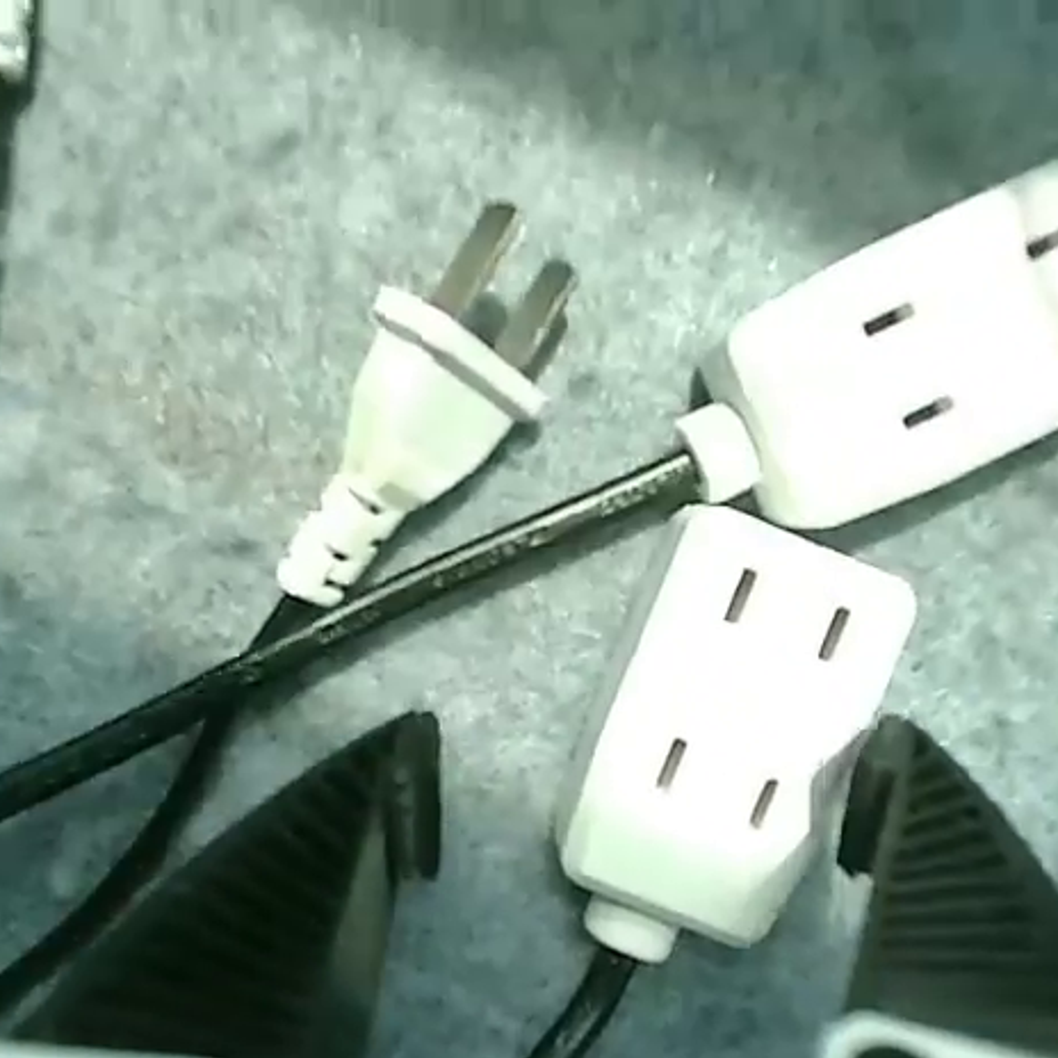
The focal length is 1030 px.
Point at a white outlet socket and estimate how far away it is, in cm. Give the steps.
Location: (746, 685)
Endpoints: (630, 957), (804, 541)
Span in the image = sqrt((804 - 630)^2 + (957 - 541)^2) = 451 px
Physical span: about 5.8 cm
Depth = focal length * physical span / span in the image = 1030 * 5.8 / 451 = 13.2 cm
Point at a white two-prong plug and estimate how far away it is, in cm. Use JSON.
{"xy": [441, 402], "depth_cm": 12.5}
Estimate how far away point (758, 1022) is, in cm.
14.2
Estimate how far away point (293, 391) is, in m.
0.135
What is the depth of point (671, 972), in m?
0.141
